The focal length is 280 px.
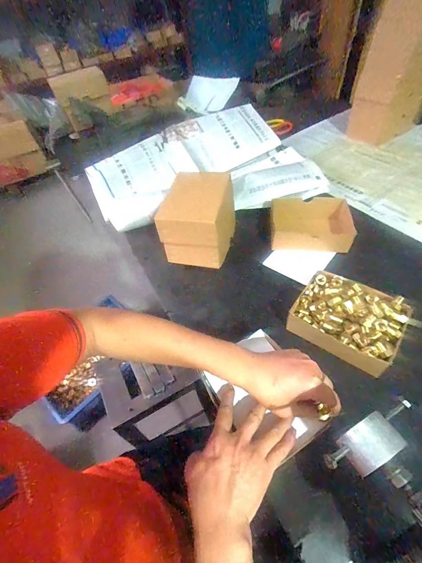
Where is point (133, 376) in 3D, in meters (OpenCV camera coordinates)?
(-0.193, 0.237, 0.704)

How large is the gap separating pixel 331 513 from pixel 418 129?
1.139m

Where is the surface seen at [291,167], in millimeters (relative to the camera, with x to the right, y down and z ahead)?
(206, -292, 721)

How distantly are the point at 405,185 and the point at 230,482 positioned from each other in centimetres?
80.3

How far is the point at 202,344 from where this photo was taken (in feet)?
1.141

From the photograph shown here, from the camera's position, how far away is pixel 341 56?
115.9 centimetres

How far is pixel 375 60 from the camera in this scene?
30.04 inches

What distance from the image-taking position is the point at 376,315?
0.427 meters

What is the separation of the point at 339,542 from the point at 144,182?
0.837 meters

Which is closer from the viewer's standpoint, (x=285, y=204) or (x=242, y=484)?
(x=242, y=484)

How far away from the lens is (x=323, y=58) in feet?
3.706

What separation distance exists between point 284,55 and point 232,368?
1.221 meters

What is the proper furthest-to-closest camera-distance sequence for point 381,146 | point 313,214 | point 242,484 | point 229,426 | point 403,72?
point 381,146 > point 403,72 > point 313,214 > point 229,426 > point 242,484

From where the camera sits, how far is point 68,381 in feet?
3.308

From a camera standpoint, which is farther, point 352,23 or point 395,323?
point 352,23

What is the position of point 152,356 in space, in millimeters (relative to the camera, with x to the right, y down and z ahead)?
(-73, 95, 354)

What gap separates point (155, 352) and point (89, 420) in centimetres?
80.9

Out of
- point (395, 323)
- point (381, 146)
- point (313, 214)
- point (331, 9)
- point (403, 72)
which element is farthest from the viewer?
point (331, 9)

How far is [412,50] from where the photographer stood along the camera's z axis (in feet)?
2.305

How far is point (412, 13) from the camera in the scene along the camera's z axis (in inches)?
26.27

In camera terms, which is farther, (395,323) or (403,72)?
(403,72)

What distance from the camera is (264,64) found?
41.69 inches

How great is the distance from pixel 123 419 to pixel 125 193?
586 mm
